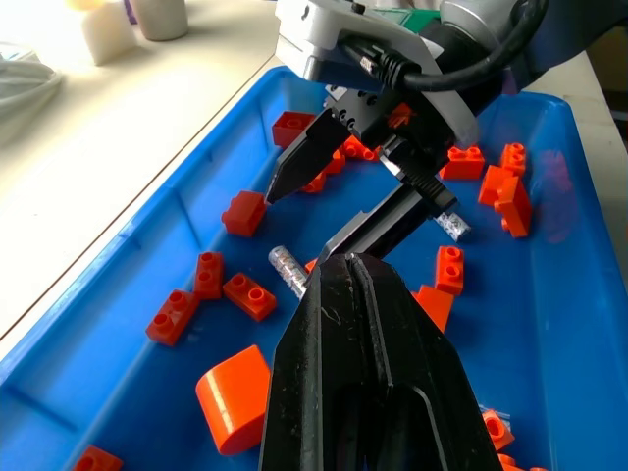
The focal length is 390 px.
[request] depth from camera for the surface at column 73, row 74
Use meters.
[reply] The depth is 0.446 meters.
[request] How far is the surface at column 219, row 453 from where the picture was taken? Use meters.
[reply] About 0.168 meters.
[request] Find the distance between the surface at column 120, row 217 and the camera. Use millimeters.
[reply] About 277 millimeters from the camera.
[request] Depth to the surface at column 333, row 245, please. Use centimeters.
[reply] It's about 19.4 centimeters away.
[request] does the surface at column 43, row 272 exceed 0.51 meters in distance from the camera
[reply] No.
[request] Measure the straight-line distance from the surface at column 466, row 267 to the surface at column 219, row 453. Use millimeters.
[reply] Close to 167 millimeters.
